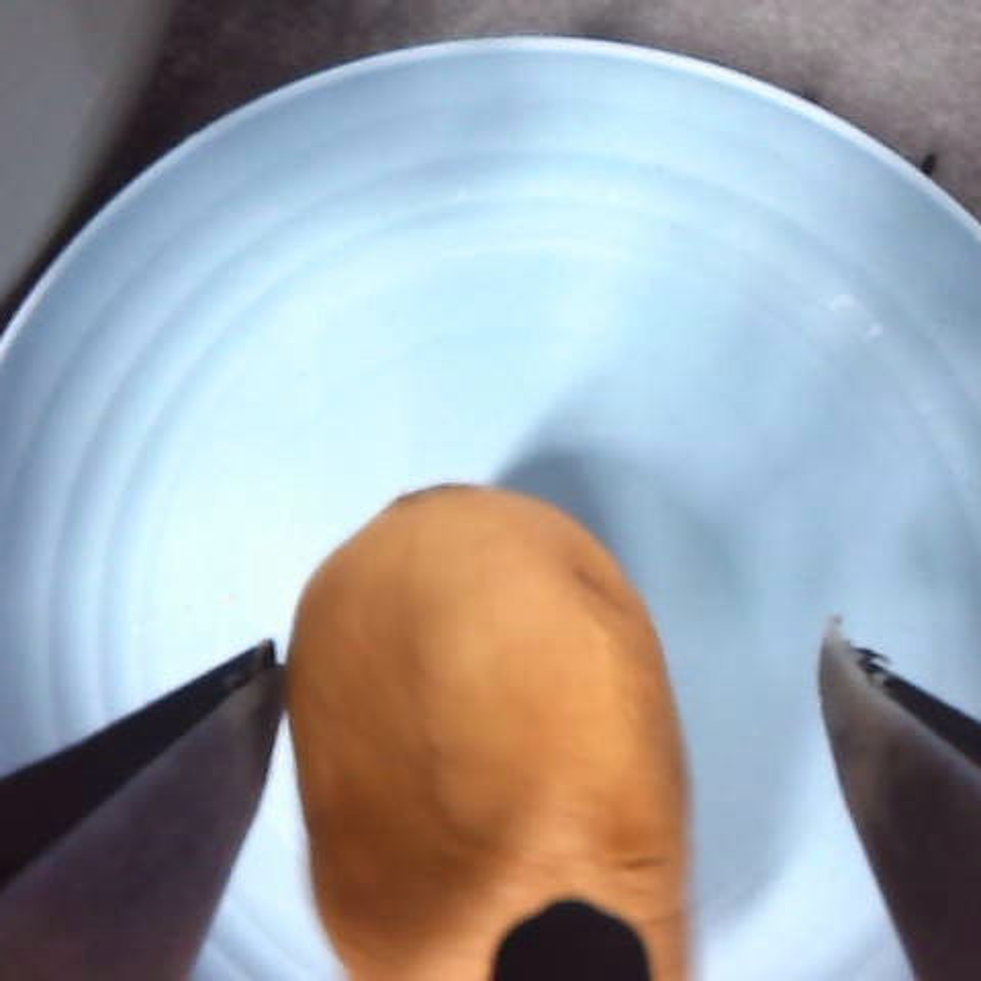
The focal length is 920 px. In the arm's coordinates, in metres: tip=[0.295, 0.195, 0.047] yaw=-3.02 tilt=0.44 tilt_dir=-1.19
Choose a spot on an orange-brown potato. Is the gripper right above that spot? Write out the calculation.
Orange-brown potato: pixel (487, 734)
Going straight down, the gripper lands at: (555, 665)
Gap right in the picture ≈ -0.005 m
Gap up in the picture ≈ -0.004 m
Picture right, in the arm's axes = (cos(yaw), sin(yaw)) = (cos(-3.02), sin(-3.02)) = (-0.993, -0.121)
Picture up, in the arm's axes = (-sin(yaw), cos(yaw)) = (0.121, -0.993)
Move = gap right * picture right + gap up * picture up = -0.005 * (-0.993, -0.121) + (-0.004) * (0.121, -0.993) = (0.004, 0.005) m
New position = tip + move = (0.295, 0.195) + (0.004, 0.005) = (0.299, 0.200) m
Distance to move = sqrt(0.004^2 + 0.005^2) = 0.006 m
Lined up (within 0.02 m)? 0.006 < 0.02, so yes
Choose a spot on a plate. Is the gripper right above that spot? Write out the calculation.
Plate: pixel (610, 281)
Going straight down, the gripper lands at: (555, 665)
Gap right in the picture ≈ 0.006 m
Gap up in the picture ≈ 0.065 m
Picture right, in the arm's axes = (cos(yaw), sin(yaw)) = (cos(-3.02), sin(-3.02)) = (-0.993, -0.121)
Picture up, in the arm's axes = (-sin(yaw), cos(yaw)) = (0.121, -0.993)
Move = gap right * picture right + gap up * picture up = 0.006 * (-0.993, -0.121) + 0.065 * (0.121, -0.993) = (0.002, -0.065) m
New position = tip + move = (0.295, 0.195) + (0.002, -0.065) = (0.297, 0.130) m
Distance to move = sqrt(0.002^2 + (-0.065)^2) = 0.065 m
Lined up (within 0.02 m)? 0.065 >= 0.02, so no
